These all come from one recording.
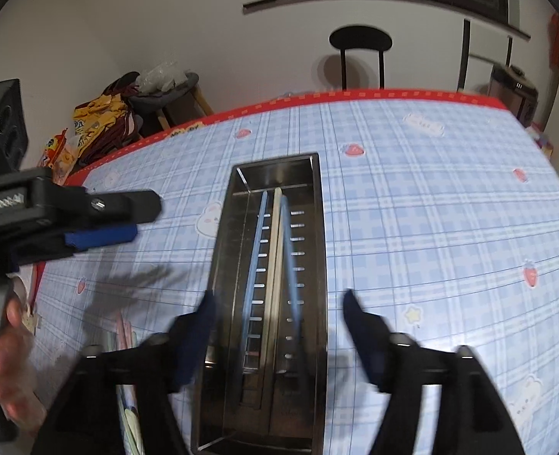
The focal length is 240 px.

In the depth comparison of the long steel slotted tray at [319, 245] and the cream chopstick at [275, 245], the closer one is the long steel slotted tray.
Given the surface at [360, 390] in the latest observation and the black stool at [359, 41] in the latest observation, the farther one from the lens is the black stool at [359, 41] in the latest observation.
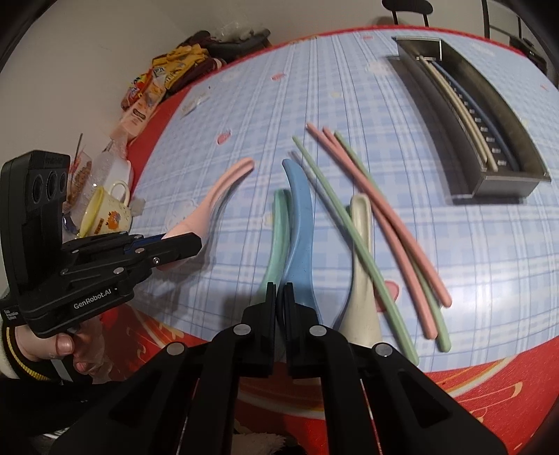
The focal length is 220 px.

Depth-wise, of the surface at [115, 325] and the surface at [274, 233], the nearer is the surface at [274, 233].
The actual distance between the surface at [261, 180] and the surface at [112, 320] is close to 350 millimeters.
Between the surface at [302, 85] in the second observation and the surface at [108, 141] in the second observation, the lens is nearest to the surface at [302, 85] in the second observation.
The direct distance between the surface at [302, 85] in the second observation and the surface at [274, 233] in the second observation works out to 247 millimeters.
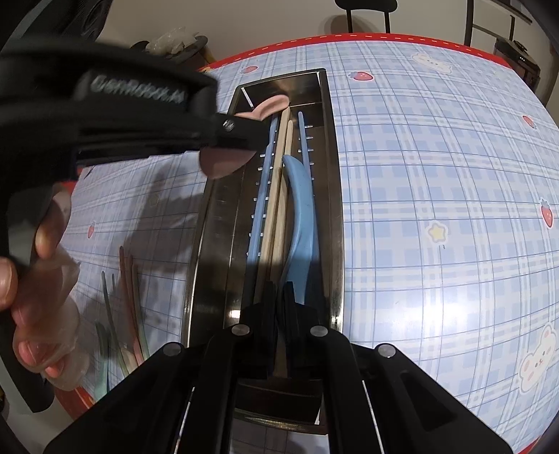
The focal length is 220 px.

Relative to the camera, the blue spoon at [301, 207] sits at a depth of 150 millimeters.
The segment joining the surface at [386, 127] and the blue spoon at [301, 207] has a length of 122 millimeters.
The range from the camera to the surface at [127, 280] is 199 millimeters.
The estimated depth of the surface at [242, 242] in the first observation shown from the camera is 247 millimeters.
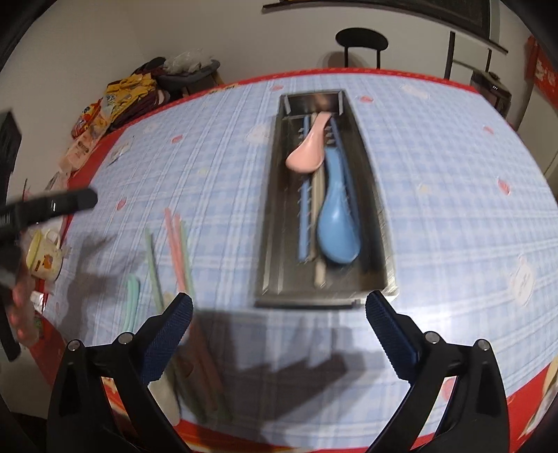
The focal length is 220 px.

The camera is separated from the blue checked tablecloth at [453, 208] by 176 millimeters.
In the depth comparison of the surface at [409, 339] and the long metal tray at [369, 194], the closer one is the surface at [409, 339].
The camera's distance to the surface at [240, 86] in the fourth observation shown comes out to 414 millimeters.
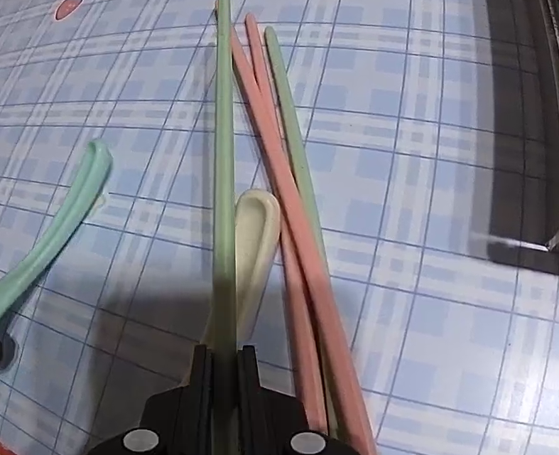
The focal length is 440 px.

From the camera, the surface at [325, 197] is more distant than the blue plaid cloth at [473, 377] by 35 millimeters.
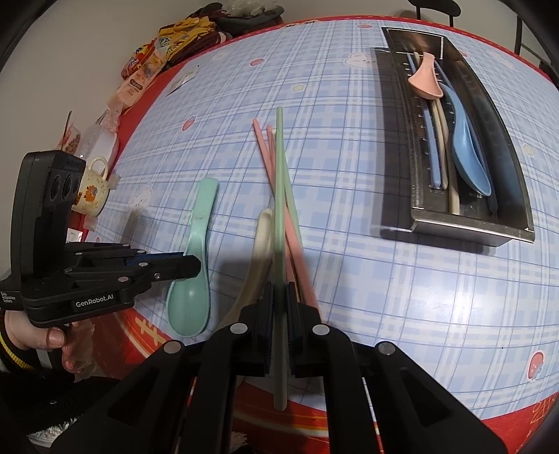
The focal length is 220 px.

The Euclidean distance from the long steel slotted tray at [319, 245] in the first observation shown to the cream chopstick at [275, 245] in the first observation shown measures 63 millimeters.
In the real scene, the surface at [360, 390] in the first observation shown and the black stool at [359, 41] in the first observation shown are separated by 1004 millimeters, point to point.
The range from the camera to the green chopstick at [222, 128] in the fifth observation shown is 169 millimeters.
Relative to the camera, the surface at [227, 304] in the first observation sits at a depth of 213 millimeters.
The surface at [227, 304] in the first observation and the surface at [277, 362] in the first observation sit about 73 millimeters from each other.
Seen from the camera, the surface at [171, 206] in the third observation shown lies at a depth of 219 millimeters.
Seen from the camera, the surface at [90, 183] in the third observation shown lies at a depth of 343 millimeters.
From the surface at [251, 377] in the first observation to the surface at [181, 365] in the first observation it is 123 millimeters.
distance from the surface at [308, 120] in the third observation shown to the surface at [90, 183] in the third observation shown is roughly 463 millimeters
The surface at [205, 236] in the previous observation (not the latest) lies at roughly 166 millimeters from the camera.
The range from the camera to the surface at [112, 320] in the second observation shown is 272 millimeters.
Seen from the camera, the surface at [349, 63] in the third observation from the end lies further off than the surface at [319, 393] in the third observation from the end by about 729 millimeters.
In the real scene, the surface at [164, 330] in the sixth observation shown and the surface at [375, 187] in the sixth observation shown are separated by 232 millimeters, point to point.
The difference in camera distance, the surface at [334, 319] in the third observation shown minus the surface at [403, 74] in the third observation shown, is -102 millimeters.
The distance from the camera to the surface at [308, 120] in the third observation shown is 204 millimeters.
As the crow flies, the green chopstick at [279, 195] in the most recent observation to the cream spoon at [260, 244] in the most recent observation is 41 millimeters.
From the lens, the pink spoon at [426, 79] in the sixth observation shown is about 122 millimeters away.
